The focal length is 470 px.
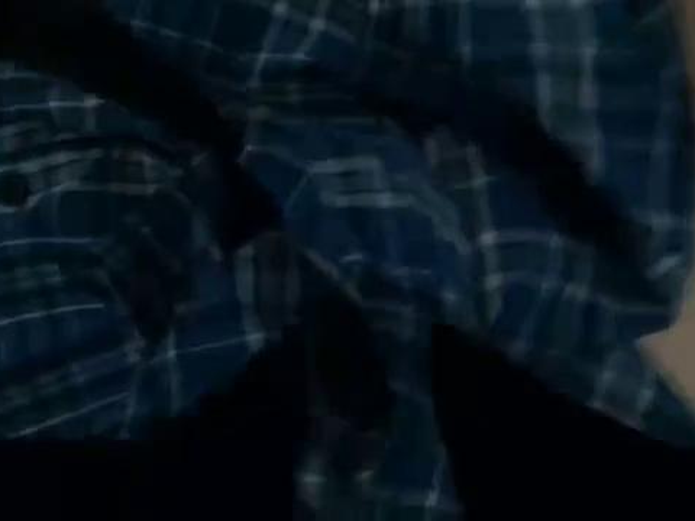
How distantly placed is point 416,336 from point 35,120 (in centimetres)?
21.7

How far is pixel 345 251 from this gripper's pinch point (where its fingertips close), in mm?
51

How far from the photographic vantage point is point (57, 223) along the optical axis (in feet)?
0.74

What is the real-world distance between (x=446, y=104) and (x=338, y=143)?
5.9cm

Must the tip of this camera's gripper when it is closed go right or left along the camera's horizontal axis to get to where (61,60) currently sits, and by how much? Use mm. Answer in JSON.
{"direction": "left", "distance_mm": 70}

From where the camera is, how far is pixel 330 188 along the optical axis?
16.0 centimetres

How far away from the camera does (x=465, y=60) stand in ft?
0.62

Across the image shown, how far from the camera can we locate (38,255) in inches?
8.93

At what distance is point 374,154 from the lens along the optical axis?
17.4cm

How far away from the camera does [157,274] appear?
22.6 cm

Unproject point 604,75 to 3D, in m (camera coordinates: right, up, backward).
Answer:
(0.096, 0.069, -0.180)

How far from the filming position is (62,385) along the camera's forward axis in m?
0.22

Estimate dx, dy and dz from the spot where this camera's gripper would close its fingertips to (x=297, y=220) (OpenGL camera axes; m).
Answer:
(-0.021, 0.032, -0.048)

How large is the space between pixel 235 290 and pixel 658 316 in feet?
0.56

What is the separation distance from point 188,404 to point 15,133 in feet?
0.56

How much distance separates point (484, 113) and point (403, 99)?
0.115 ft

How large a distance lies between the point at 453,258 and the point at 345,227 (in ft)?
0.13

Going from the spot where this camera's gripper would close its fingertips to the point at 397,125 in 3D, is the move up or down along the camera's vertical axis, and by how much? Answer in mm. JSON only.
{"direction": "up", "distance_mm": 75}

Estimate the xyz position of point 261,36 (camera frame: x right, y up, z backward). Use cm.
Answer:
(-3.9, 10.1, -21.0)

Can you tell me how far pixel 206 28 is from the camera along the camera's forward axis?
0.21 m

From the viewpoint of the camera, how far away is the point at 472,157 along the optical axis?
19.8 centimetres

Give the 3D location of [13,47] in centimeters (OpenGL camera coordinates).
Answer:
(-7.4, 4.8, -10.0)
